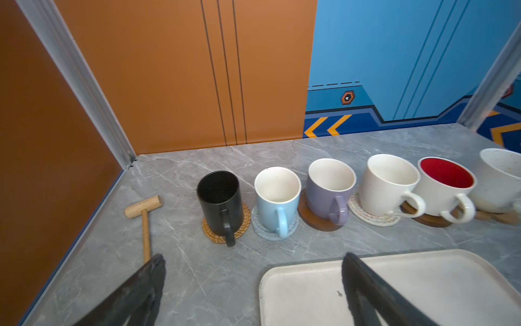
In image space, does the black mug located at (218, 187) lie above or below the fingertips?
In the image, the black mug located at (218, 187) is above the fingertips.
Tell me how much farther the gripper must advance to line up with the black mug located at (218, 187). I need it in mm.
Roughly 266 mm ahead of the tips.
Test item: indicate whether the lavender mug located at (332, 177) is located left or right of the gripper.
The lavender mug located at (332, 177)? right.
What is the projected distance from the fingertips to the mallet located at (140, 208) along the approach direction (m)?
0.270 m more.
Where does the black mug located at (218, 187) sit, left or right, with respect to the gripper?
Should be left.
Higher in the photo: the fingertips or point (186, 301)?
The fingertips are higher in the photo.
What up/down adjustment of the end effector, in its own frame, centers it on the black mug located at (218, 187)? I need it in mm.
The up/down move of the end effector in its own frame that lines it up with the black mug located at (218, 187) is 138 mm down.
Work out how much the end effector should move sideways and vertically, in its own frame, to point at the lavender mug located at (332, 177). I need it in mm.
Move 174 mm to the right and 123 mm down.
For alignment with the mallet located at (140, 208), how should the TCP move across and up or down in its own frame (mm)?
To center the mallet located at (140, 208) on the tool axis, the gripper moves 257 mm to the left and 194 mm down.
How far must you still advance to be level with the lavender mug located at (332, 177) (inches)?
Estimated 10.9 in.
